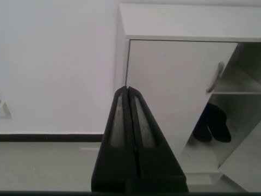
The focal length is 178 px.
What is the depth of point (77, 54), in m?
0.800
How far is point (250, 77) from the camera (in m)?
0.744
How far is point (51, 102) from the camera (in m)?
0.985
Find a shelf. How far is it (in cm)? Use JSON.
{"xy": [236, 86], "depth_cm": 68.8}
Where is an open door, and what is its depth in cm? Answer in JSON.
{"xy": [260, 155], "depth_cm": 73.7}
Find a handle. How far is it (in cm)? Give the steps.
Pixel: (218, 75)
Endpoints: (209, 93), (223, 62)
Apparent size = √((223 - 209)² + (93 - 62)²) = 34 px
True size ≈ 10.1 cm
Distance = focal length · true size / apparent size = 178 · 10.1 / 34 = 52.9 cm
